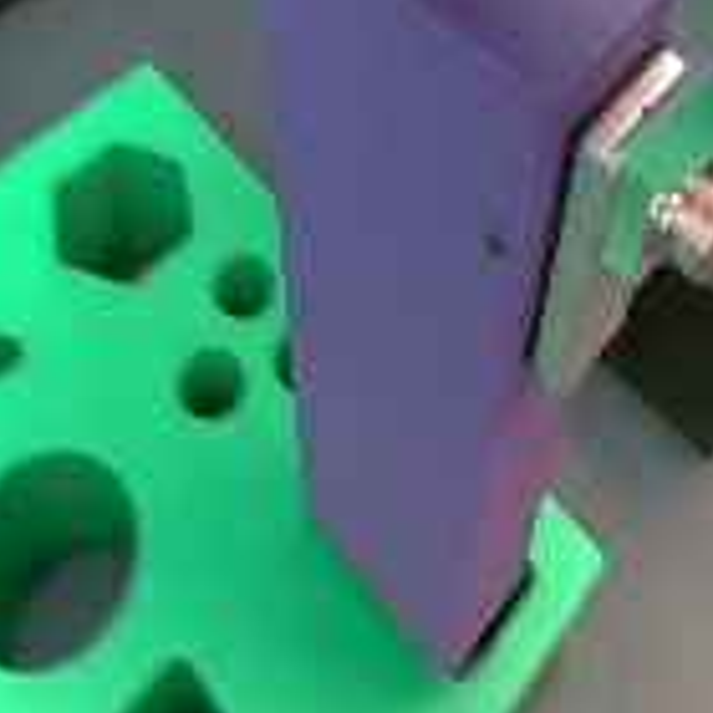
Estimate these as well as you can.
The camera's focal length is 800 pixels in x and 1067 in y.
Query: Has point <185, 119> got more than 17 centimeters of space between it and the camera? Reply YES or NO.
Result: YES
Query: Has point <552, 669> got more than 10 centimeters of space between it and the camera? Reply YES or NO.
Result: YES
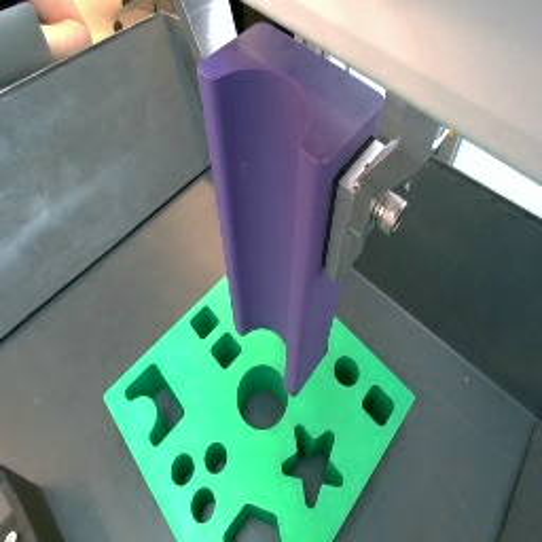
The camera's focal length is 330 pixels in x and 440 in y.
Query: Has point <430, 507> got more than 70 centimeters of space between it and the camera? Reply YES or NO.
Result: NO
Query: Has point <282, 308> got more than 9 centimeters of space between it and the camera? Reply YES or NO.
Result: YES
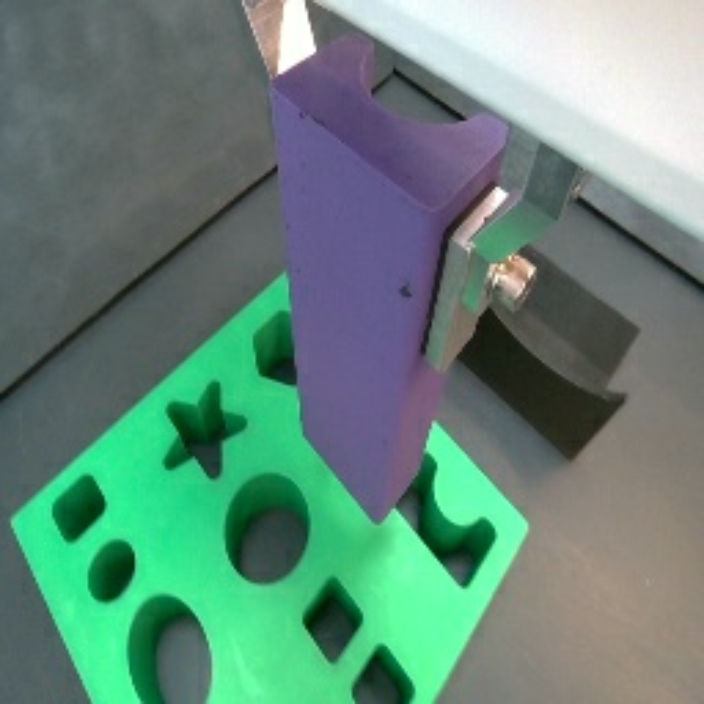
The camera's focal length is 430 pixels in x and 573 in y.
Query: Has point <578, 246> got more than 29 centimeters of space between it and the camera? Reply YES or NO.
Result: YES
Query: Has point <81, 386> got more than 60 centimeters of space between it and the camera? Reply YES or NO.
Result: NO
